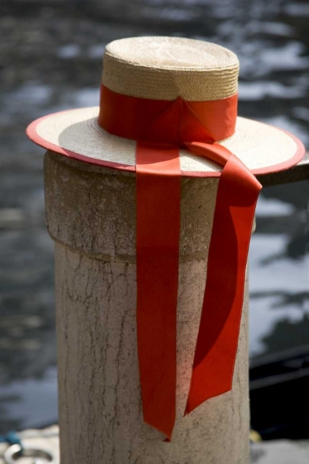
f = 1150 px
will need to grip the straw boater hat near [163, 148], how wide is it
0.33 meters
how long the hat crown is?
0.17 meters
Check the length of the straw hat near [166, 83].
0.34 meters
